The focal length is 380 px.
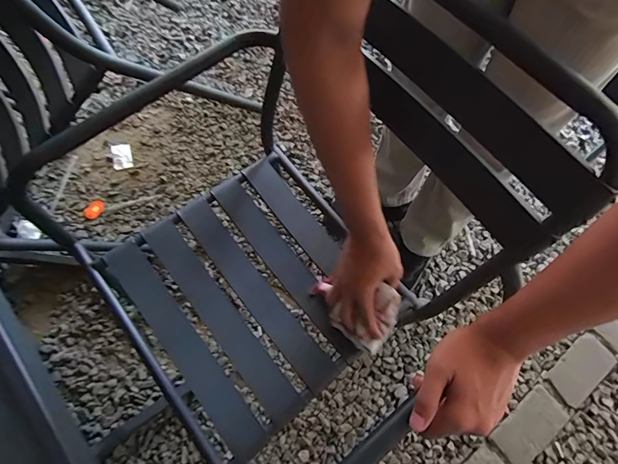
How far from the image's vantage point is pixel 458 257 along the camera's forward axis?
3.798 ft

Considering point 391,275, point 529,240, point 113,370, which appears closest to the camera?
point 529,240

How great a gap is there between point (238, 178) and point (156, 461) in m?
0.718

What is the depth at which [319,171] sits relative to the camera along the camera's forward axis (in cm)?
121.5

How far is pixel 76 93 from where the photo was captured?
605 millimetres

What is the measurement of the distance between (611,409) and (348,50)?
1.214m

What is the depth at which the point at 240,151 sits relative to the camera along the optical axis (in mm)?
1225

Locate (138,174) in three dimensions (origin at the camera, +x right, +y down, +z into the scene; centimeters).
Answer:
(-53.9, -18.3, 119.2)

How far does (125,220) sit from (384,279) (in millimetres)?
873

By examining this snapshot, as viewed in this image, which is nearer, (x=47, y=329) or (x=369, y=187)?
(x=369, y=187)

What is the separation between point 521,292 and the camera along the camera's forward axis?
35.1 centimetres

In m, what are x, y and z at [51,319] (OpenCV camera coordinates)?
(-0.697, 0.236, 1.022)

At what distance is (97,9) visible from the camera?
138.4 centimetres

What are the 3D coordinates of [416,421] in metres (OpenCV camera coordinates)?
(0.106, 0.188, 0.375)

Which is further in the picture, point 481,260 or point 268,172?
point 481,260

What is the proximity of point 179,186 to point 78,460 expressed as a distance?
2.444 ft

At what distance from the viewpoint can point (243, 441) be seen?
558 millimetres

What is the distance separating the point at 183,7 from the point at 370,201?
1.342m

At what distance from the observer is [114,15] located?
138.0 centimetres

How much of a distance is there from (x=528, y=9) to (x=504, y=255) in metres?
0.386

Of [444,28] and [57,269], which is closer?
[444,28]

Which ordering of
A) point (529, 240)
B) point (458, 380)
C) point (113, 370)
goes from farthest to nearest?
point (113, 370) > point (529, 240) > point (458, 380)

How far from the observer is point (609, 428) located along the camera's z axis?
1014mm
